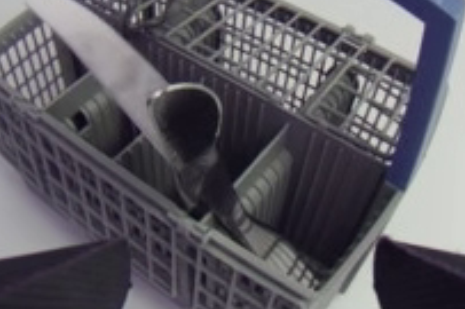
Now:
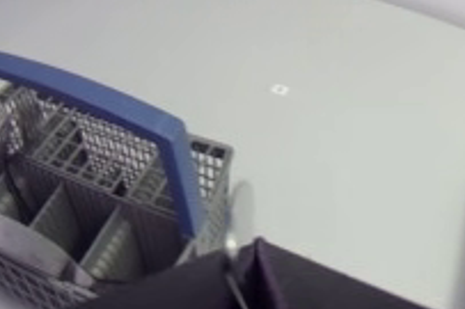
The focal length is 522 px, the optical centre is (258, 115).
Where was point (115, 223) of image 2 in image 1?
[279, 145]
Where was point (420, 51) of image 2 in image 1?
out of view
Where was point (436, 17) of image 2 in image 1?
out of view
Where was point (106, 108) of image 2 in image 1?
out of view
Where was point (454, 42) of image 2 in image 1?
out of view
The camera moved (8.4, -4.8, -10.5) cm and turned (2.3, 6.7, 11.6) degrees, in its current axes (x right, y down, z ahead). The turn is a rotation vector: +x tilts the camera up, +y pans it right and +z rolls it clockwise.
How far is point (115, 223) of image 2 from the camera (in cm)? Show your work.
Match in image 1: (279, 145)
Lens distortion: too large to triangulate
Depth by eye ≈ 35.0 cm
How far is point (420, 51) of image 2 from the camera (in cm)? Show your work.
Match in image 1: out of view, so can't triangulate
Depth by eye ≈ 68.3 cm
